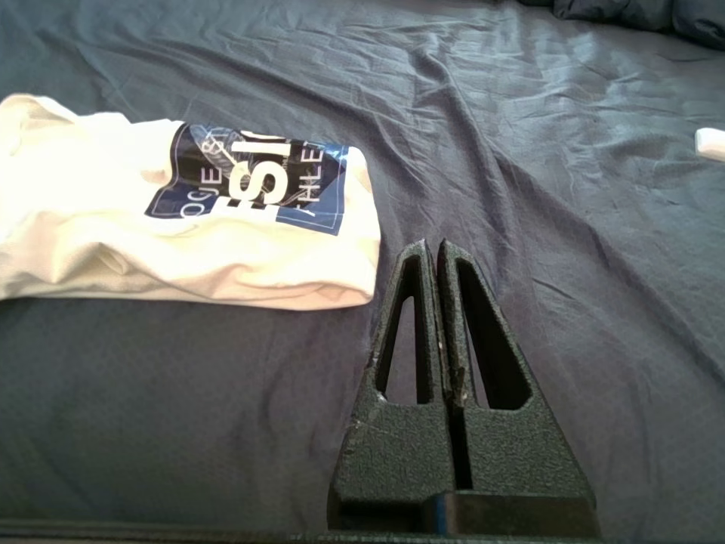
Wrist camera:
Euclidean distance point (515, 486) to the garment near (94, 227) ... 0.333 metres
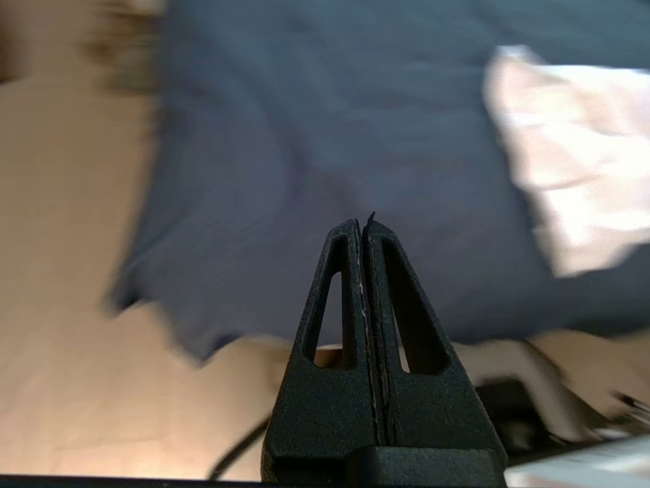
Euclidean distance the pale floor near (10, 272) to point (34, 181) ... 0.208 metres
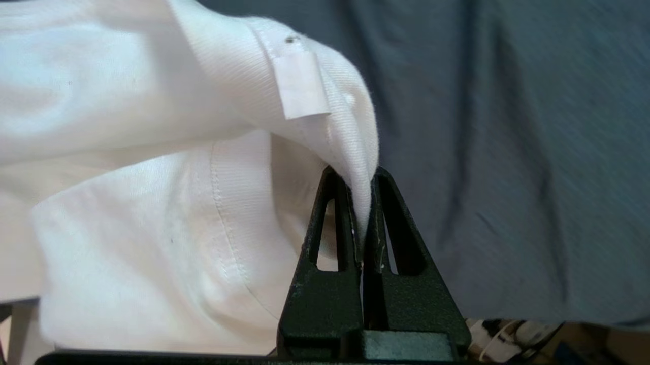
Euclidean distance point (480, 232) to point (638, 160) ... 0.165 metres
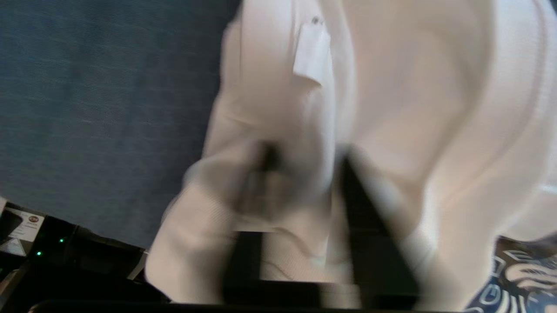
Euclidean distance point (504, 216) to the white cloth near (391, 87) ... 0.074 metres
